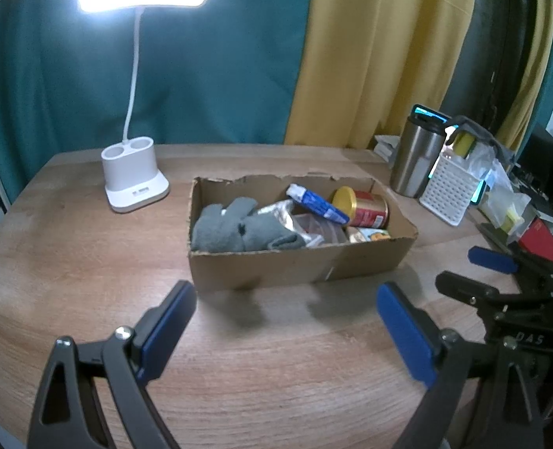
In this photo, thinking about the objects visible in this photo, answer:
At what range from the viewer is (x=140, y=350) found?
0.065 meters

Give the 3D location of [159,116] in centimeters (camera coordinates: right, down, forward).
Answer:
(-24.9, -22.5, 42.8)

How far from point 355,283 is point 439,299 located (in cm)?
12.8

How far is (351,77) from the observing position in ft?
1.396

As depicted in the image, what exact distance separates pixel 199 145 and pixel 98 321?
16.26 inches

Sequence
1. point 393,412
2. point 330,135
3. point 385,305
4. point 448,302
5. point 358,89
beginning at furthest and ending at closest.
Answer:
1. point 330,135
2. point 358,89
3. point 448,302
4. point 393,412
5. point 385,305

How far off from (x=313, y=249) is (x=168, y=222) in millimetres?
206

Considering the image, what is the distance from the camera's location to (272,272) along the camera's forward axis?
0.745ft

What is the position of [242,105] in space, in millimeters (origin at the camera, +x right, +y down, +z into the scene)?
(-73, -247, 455)

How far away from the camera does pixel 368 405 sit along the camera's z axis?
0.162 meters

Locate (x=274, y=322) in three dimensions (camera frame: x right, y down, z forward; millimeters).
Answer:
(-3, 97, 224)

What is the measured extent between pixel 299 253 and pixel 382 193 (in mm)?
181

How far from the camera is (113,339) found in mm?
65

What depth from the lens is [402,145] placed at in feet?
1.312

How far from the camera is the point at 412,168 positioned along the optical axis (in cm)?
39.7

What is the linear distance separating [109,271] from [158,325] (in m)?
0.217

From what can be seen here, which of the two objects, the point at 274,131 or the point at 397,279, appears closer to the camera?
the point at 397,279

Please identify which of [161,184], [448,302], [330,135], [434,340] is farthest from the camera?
[330,135]

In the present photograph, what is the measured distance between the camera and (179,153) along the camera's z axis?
455mm

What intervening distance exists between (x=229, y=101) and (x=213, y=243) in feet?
1.180

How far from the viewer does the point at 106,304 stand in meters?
0.200

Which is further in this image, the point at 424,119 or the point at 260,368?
the point at 424,119

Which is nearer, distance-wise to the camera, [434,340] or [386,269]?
[434,340]
